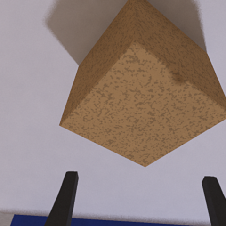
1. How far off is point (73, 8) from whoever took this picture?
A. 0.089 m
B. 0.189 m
B
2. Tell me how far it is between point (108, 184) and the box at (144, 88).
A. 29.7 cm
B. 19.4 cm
A
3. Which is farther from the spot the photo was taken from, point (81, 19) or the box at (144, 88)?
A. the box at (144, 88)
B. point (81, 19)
B
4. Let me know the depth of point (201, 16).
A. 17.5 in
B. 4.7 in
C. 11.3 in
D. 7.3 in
D
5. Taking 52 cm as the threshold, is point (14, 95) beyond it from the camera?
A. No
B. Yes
A
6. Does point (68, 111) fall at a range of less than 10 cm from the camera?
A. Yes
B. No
B
